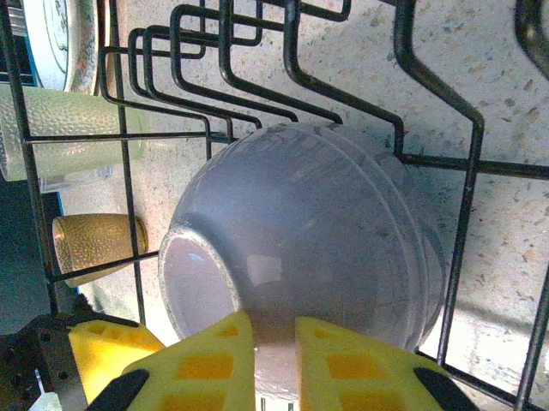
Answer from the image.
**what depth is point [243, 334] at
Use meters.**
0.078 meters.

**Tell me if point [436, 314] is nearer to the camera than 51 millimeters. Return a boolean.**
False

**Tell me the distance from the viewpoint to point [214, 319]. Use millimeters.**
111 millimeters.

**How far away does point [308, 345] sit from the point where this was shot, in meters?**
0.072 meters.

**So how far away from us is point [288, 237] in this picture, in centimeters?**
9.6 centimeters.

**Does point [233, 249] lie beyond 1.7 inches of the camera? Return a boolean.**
True

